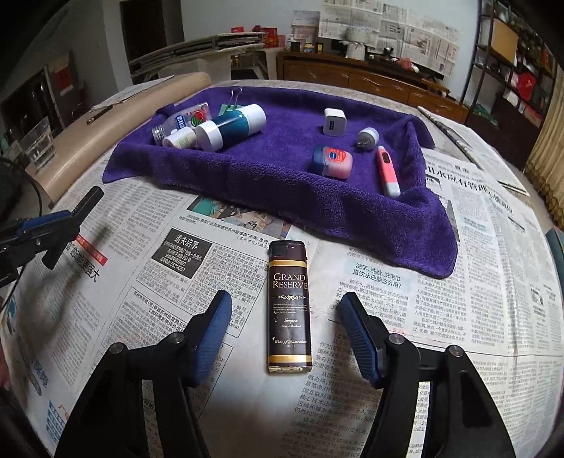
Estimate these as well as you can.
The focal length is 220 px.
What distance is the pink thermometer at pixel (386, 171) from the camera at? Roughly is fine. Reply in plain English. It's roughly 17 cm from the lens.
How far does the purple towel at pixel (268, 176) lie from the point of view of this shot? Roughly is fine. Reply in plain English. Its depth is about 14 cm.
how far is the small white bottle at pixel (180, 138) from the small grey USB plug at pixel (368, 138) in real life
Roughly is fine. Reply in plain English. roughly 20 cm
The brown lighter at pixel (289, 307) vs the small white bottle at pixel (180, 138): is the first one nearer the camera? Write 1 for yes and 0 for no. 1
Report the depth value at the small grey USB plug at pixel (368, 138). Roughly is fine. Reply in plain English. I'd estimate 20 cm.
Which is nearer to us in this shot, the spot at (405, 254) or the white charger cube at pixel (333, 122)? Reply in plain English. It looks like the spot at (405, 254) is nearer.
What's the length of the vector from the pink thermometer at pixel (386, 171) to the brown lighter at pixel (289, 307)? Roughly is fine. Reply in plain English. Straight line: 14 cm.
